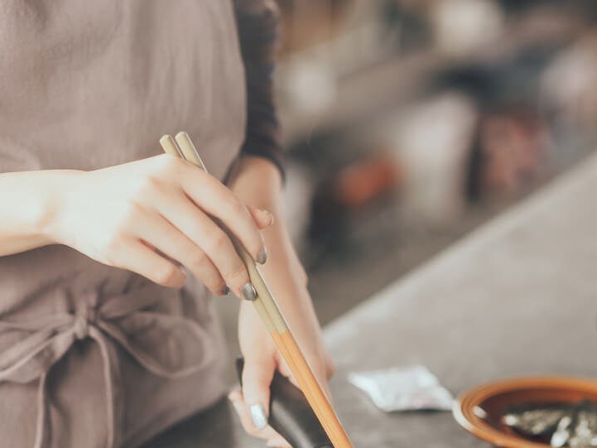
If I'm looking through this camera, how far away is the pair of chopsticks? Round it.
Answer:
about 0.81 m
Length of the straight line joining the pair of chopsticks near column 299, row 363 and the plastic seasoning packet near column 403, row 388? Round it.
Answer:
about 0.34 m
